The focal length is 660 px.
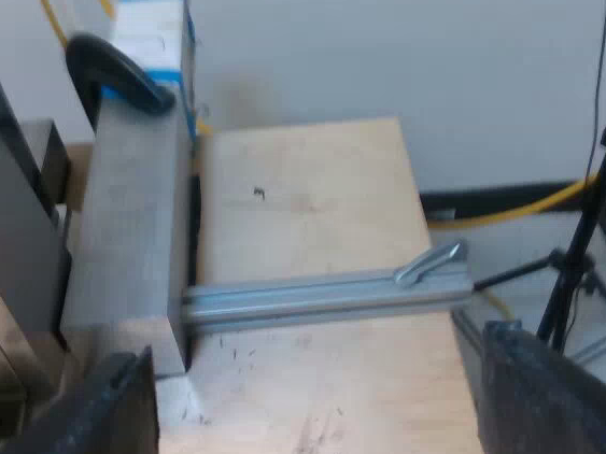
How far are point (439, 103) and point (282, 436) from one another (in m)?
0.940

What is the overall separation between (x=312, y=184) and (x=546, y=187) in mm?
1043

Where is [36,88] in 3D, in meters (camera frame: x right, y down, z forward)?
(-0.497, -0.258, 1.238)

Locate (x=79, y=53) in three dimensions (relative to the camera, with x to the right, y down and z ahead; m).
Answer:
(-0.224, -0.174, 0.667)

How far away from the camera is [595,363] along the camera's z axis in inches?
55.69

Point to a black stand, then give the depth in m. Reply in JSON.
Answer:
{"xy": [592, 217], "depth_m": 0.923}

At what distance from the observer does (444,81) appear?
1257 mm

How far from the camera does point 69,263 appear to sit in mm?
525

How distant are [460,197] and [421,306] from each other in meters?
1.056

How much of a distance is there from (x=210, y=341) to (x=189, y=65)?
14.64 inches

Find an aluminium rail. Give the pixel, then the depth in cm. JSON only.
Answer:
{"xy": [323, 293], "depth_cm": 54.3}

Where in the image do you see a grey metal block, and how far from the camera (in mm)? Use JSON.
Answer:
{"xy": [135, 228], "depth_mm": 536}

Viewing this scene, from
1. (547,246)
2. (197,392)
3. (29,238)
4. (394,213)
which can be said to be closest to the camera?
(29,238)

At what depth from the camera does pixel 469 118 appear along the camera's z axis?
1.327m

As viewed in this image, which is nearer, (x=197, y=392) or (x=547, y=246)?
(x=197, y=392)

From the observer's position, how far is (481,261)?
162.9 cm

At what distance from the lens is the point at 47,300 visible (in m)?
0.471

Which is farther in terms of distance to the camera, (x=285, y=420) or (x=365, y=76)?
(x=365, y=76)

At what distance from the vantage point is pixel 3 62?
1.200 metres

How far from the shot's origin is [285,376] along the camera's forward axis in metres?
0.526
